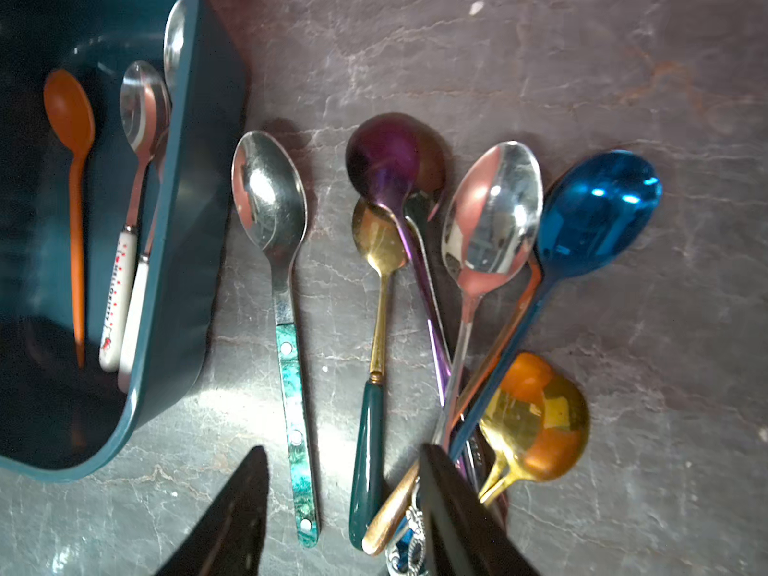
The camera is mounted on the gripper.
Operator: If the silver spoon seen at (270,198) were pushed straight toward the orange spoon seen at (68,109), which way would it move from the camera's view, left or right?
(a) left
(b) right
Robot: (a) left
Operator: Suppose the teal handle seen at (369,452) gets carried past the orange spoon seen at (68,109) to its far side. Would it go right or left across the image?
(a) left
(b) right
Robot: (a) left
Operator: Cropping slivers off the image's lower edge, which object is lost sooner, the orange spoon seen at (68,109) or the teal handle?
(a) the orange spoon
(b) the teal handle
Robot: (b) the teal handle
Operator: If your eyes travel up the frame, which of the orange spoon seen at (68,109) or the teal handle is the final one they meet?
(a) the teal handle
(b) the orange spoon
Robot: (b) the orange spoon
